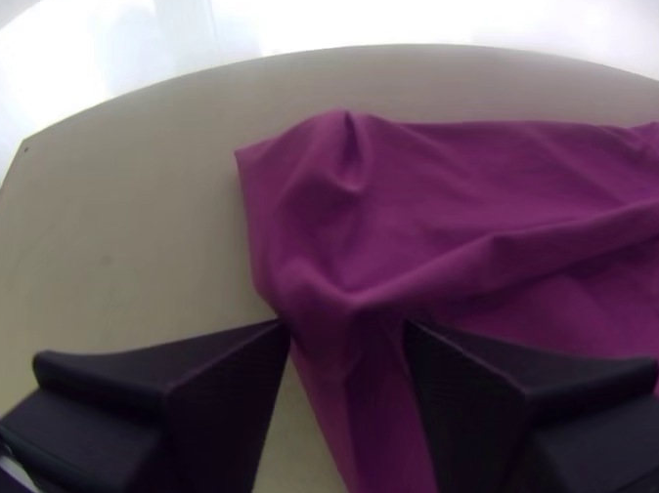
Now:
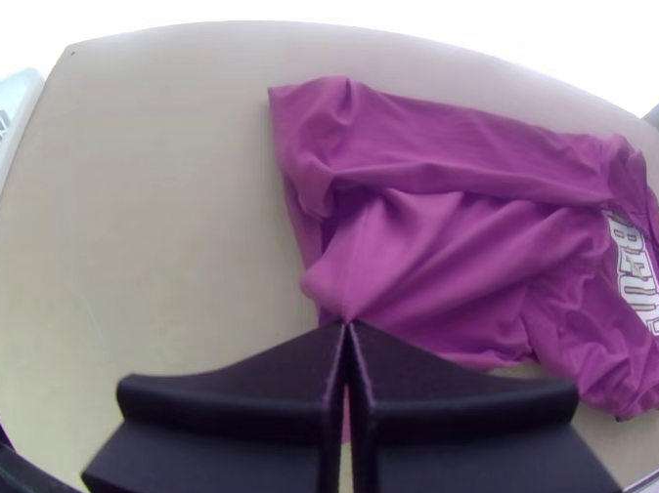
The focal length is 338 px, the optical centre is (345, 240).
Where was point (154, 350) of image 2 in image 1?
out of view
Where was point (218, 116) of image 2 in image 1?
[176, 206]
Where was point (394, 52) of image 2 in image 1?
[407, 67]
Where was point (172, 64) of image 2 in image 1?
[123, 144]
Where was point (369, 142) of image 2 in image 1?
[399, 206]
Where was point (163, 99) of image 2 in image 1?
[111, 192]
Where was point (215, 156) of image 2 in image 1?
[174, 270]
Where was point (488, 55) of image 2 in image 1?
[518, 50]
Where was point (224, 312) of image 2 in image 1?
out of view
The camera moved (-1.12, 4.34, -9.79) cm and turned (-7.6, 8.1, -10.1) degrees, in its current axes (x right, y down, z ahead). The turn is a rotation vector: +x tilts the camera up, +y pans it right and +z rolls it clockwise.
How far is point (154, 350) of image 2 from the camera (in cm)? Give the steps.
In image 1: out of view, so can't triangulate
Estimated depth ≈ 18.5 cm
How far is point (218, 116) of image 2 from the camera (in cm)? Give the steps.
In image 1: (176, 206)
Lens distortion: too large to triangulate
Estimated depth ≈ 26.3 cm
